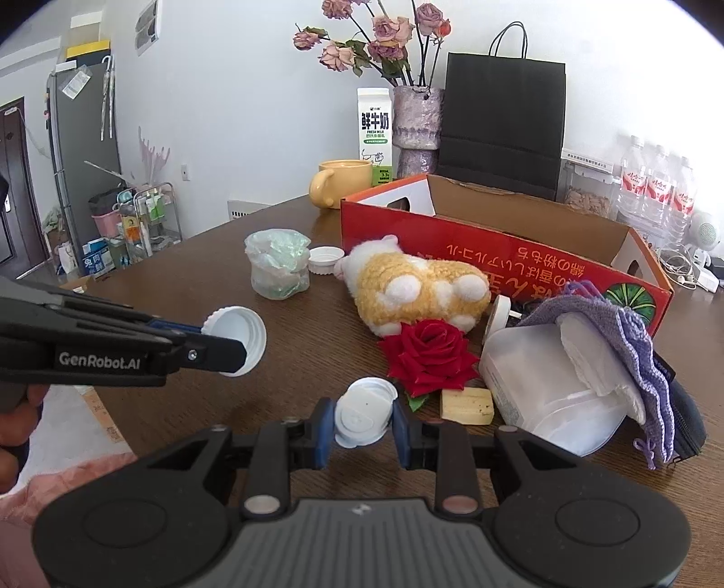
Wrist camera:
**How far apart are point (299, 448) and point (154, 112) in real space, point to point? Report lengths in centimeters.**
About 211.7 centimeters.

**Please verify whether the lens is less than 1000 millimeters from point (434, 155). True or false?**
True

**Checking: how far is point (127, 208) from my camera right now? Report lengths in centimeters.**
That's 146.2 centimeters.

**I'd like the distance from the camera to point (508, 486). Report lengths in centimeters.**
Maybe 7.1 centimeters.

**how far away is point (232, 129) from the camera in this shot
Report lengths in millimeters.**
The camera is 1084 millimeters from point (232, 129).

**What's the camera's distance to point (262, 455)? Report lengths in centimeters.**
The depth is 7.4 centimeters.

